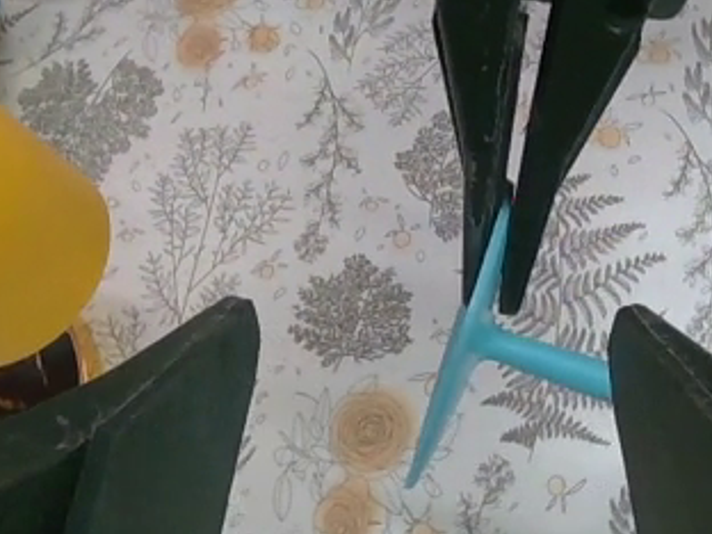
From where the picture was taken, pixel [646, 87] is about 18 in away.
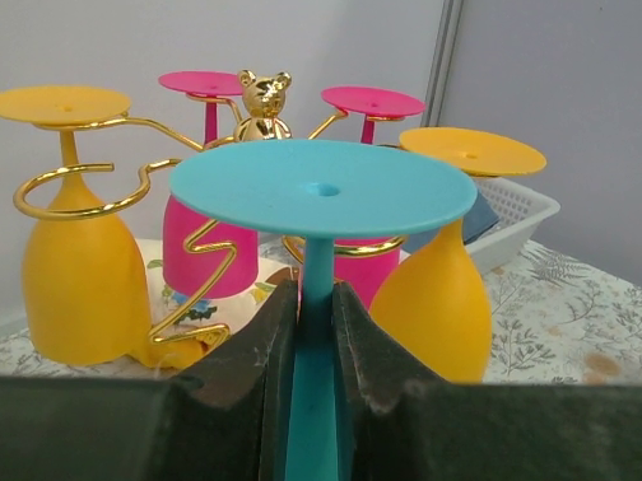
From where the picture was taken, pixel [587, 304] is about 28 in away.
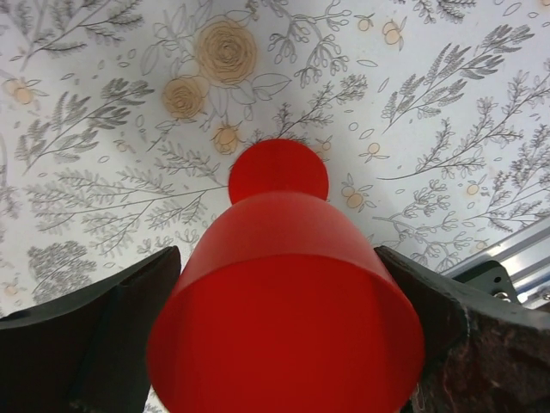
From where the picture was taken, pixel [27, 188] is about 10 in away.
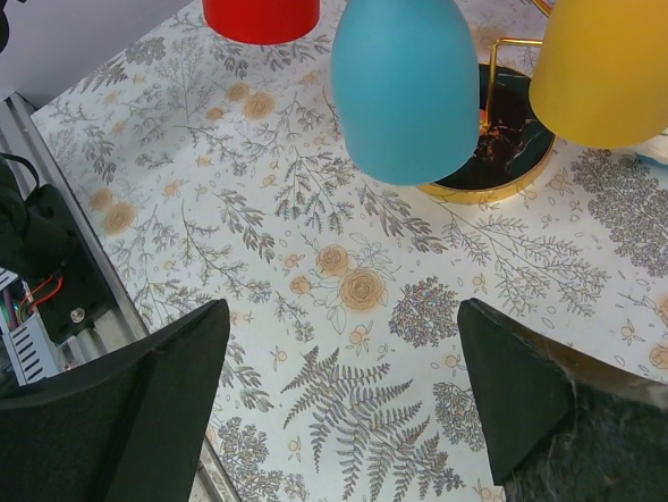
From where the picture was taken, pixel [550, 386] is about 3 in away.
